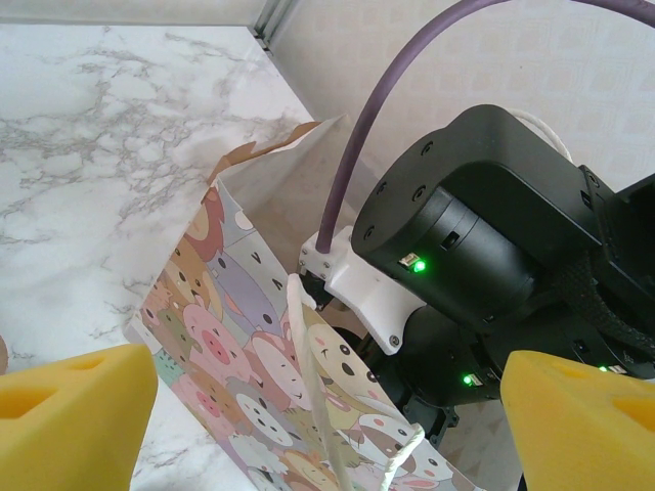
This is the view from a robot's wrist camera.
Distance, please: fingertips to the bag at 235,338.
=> 156 mm
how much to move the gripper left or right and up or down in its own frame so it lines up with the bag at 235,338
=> 57 mm to the left and 94 mm down
